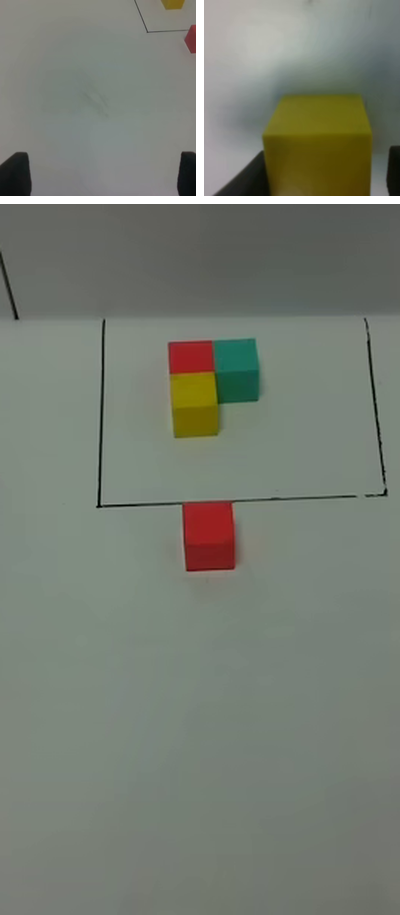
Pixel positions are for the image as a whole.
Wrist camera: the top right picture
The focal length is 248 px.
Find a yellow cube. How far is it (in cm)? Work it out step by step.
Pixel: (318, 134)
Endpoints: (264, 145), (371, 145)
Size in pixels = 371 - 264 = 107 px
Actual size ≈ 4.1 cm
Depth = focal length × actual size / size in pixels = 248 × 4.1 / 107 = 9.5 cm
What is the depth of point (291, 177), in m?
0.099
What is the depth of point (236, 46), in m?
0.115
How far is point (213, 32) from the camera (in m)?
0.113
